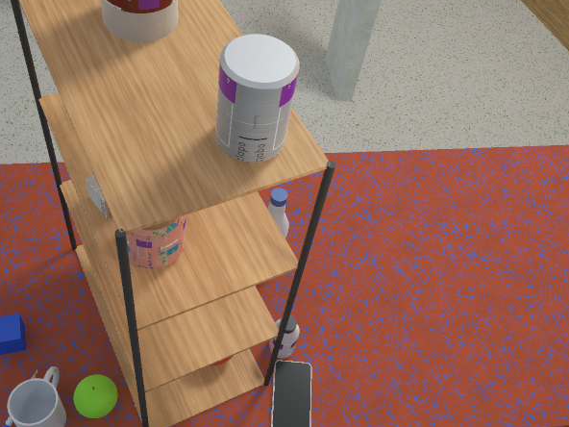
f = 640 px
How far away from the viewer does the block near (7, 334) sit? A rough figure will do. It's about 1.12 meters away.
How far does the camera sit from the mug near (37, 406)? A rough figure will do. About 1.10 meters.
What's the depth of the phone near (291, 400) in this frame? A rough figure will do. Around 1.16 meters.
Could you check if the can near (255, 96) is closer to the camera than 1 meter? yes
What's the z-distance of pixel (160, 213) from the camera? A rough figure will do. Maybe 0.61 meters.
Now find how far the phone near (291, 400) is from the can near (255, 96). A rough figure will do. That's roughly 0.73 meters.
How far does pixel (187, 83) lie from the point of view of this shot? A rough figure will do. Close to 0.71 meters.
